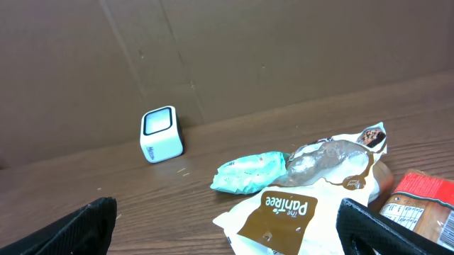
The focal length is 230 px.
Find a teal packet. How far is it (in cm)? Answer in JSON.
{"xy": [250, 173], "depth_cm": 36.8}
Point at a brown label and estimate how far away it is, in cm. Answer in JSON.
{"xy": [277, 223], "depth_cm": 23.1}
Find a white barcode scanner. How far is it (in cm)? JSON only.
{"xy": [161, 132], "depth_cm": 52.6}
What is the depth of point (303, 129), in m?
0.483
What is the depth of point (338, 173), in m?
0.283
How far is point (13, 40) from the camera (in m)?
0.617
